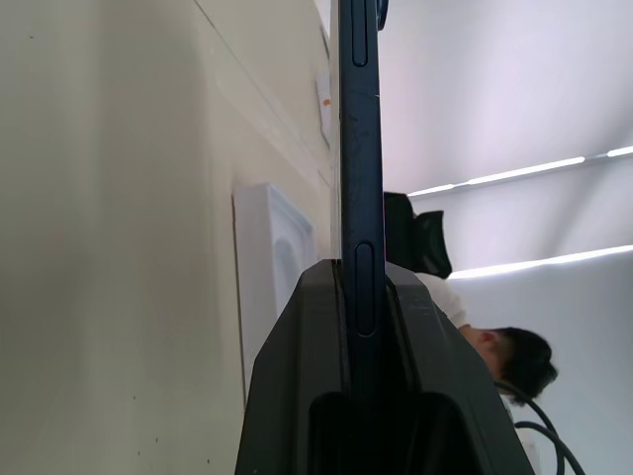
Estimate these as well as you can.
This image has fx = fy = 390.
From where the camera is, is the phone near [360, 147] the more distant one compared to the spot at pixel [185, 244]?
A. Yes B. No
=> B. No
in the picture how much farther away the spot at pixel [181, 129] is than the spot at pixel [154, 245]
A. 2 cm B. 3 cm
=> B. 3 cm
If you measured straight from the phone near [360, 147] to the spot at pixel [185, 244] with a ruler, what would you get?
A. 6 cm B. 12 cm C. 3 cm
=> B. 12 cm
